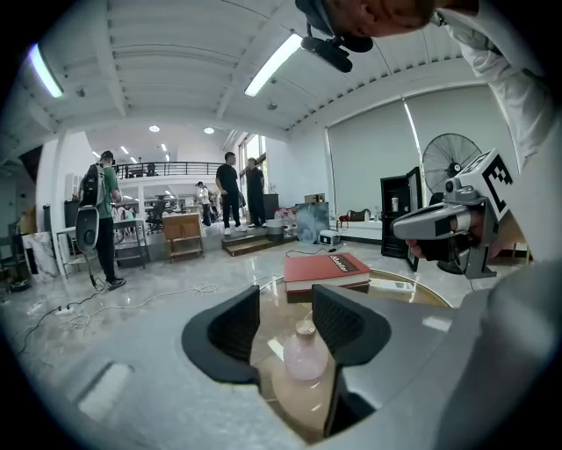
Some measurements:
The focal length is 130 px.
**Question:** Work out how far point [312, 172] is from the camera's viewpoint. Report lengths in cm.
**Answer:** Around 294.2 cm

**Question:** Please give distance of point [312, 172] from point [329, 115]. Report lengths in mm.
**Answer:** Around 1329 mm

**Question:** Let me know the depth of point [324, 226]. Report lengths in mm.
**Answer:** Around 2602 mm

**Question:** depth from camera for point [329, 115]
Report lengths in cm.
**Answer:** Around 227.7 cm

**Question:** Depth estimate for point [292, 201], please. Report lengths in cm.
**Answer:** Around 357.6 cm

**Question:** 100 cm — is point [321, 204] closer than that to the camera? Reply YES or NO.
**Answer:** NO

